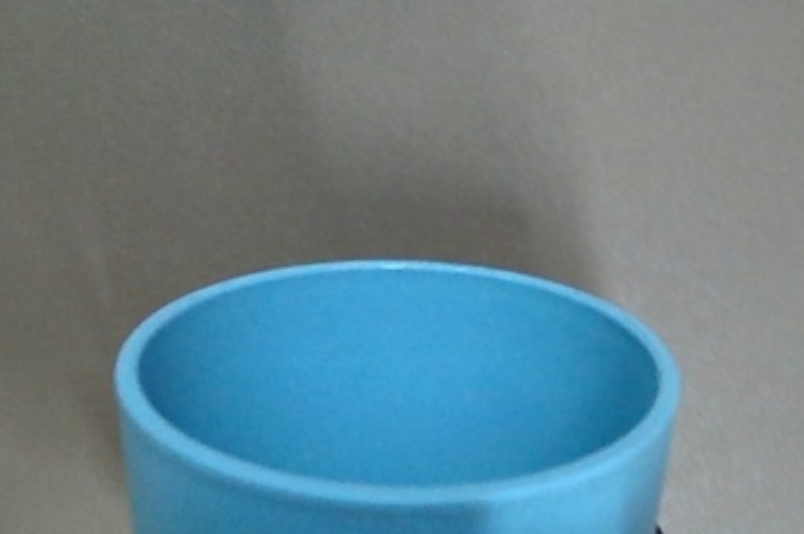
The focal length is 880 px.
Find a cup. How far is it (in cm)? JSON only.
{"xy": [395, 462], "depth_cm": 16.1}
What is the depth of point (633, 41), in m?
0.176
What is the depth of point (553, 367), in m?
0.151
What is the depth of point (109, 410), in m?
0.176
